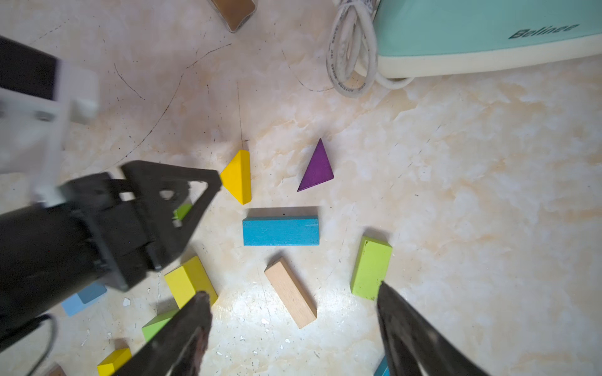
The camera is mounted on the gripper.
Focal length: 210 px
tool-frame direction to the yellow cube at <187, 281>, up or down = down
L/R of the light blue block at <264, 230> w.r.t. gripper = left
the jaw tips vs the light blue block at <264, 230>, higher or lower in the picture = lower
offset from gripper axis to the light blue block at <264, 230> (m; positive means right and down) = [-0.037, 0.070]
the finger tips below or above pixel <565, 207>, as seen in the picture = below
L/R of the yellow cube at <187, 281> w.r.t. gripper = left
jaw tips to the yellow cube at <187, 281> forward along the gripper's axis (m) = 0.110
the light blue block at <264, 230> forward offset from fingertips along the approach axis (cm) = 13.5
